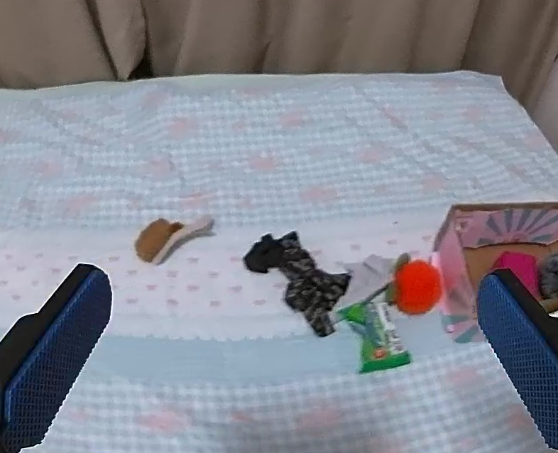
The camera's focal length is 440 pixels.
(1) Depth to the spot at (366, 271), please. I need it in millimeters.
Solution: 645
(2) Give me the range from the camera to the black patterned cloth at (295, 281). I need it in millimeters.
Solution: 600
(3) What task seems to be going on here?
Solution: The gripper seems to be tidying small items on the bed, probably by putting them into the box.
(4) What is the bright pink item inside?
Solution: The open box on the right
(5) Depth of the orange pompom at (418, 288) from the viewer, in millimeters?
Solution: 596
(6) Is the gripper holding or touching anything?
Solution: No, the gripper is open and isn't holding anything.
